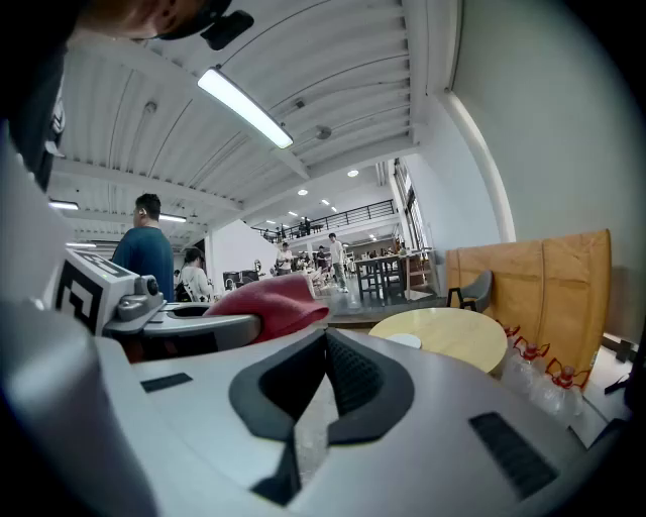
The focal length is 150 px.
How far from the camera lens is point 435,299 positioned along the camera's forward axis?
6.564 feet

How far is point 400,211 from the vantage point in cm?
464.7

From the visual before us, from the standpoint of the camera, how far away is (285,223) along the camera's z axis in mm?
4913

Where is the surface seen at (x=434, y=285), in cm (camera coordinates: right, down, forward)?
(190.6, 58.2, 226.5)

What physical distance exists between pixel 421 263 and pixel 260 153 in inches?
152.10

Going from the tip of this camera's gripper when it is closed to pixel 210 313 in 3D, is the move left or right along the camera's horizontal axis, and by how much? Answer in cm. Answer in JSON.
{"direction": "left", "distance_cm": 11.0}

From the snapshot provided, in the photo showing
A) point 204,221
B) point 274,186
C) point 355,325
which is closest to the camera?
point 355,325

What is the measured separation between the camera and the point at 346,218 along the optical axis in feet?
16.43

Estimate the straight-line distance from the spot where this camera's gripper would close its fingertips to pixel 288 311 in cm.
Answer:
6.3

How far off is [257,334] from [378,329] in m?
0.74

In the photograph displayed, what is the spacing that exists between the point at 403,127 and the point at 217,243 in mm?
5276

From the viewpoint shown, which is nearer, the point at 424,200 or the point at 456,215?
the point at 456,215

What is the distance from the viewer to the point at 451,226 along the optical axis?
1684 millimetres

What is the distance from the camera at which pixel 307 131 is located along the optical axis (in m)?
1.83

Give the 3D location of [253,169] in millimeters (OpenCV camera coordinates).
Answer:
(-1283, -1492, 2376)

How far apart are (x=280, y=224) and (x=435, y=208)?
4324 millimetres

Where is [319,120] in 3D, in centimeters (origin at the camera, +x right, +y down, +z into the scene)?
(-7.6, -177.6, 166.3)

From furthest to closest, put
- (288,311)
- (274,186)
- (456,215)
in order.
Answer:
(274,186)
(456,215)
(288,311)

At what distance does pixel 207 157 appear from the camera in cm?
176.7

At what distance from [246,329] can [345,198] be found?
5456mm

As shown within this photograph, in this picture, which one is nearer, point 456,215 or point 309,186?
point 456,215

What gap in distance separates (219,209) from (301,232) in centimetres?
250.6

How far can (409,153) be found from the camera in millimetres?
2145

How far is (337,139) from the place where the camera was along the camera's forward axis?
81.00 inches

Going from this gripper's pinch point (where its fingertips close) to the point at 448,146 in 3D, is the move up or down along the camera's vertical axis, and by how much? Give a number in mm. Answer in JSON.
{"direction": "up", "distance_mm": 1202}

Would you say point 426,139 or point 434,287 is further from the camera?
point 434,287

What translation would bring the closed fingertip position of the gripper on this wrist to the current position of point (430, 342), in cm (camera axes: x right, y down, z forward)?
(42.8, 31.0, 37.1)
